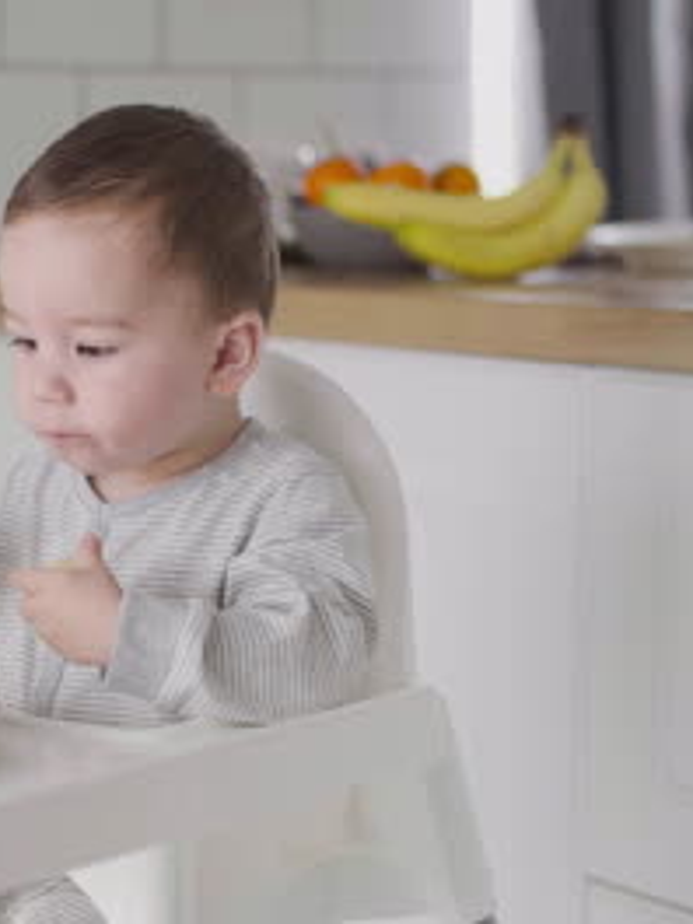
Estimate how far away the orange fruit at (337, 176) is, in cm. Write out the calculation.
Opposite edges: (302, 193), (358, 164)
Real span ≈ 6.2 cm
Span in pixels = √((358 - 302)² + (193 - 164)²) = 63 px
Focal length ≈ 2620 px
Depth = focal length · real span / span in pixels = 2620 · 6.2 / 63 = 257.8 cm
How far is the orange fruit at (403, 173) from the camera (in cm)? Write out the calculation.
Opposite edges: (370, 171), (431, 182)
Real span ≈ 6.0 cm
Span in pixels = √((431 - 370)² + (182 - 171)²) = 62 px
Depth = focal length · real span / span in pixels = 2620 · 6.0 / 62 = 253.5 cm
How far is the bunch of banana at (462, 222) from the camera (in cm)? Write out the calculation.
Opposite edges: (319, 206), (590, 144)
Real span ≈ 25.3 cm
Span in pixels = √((590 - 319)² + (206 - 144)²) = 278 px
Depth = focal length · real span / span in pixels = 2620 · 25.3 / 278 = 238.4 cm
